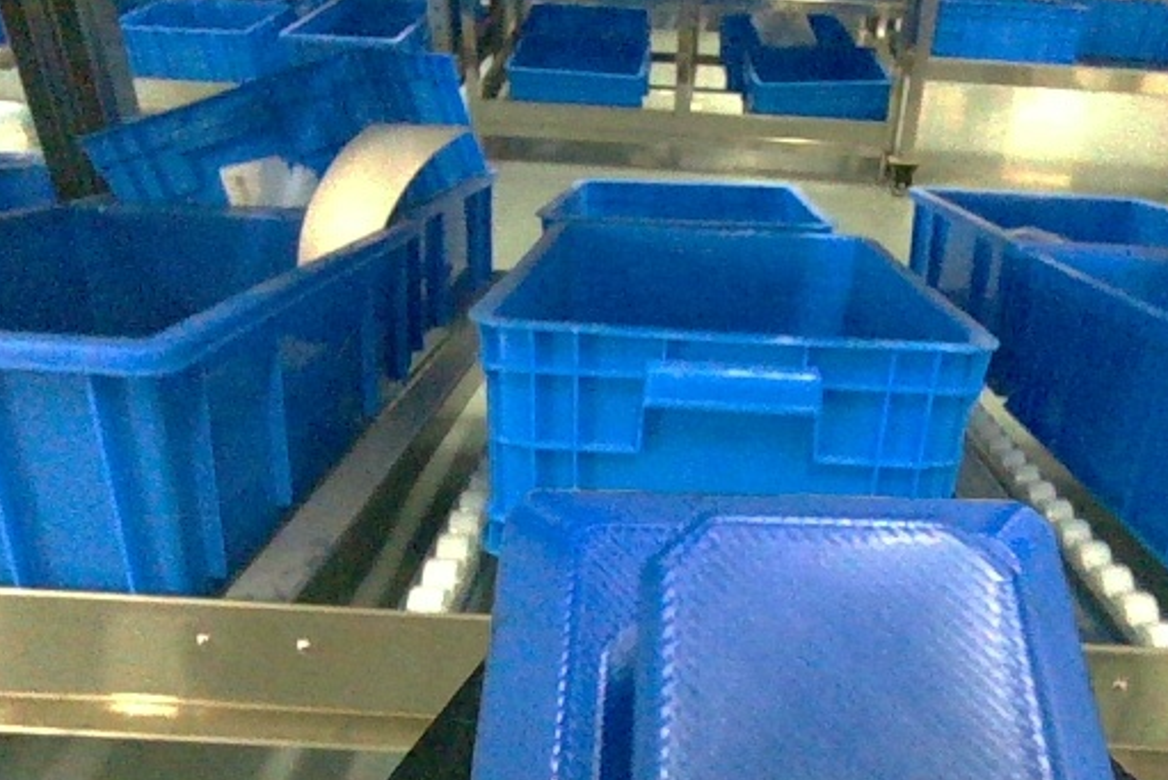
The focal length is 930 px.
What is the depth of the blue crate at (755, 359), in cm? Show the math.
Real span ~ 30.6 cm
Edge pixels: (491, 392), (985, 332)
Span in the image = sqrt((985 - 491)**2 + (392 - 332)**2) = 498 px
Distance from the camera = focal length * real span / span in the image = 930 * 30.6 / 498 = 57.1 cm
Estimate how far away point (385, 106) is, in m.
0.940
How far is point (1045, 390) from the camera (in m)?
0.856
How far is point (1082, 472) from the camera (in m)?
0.770
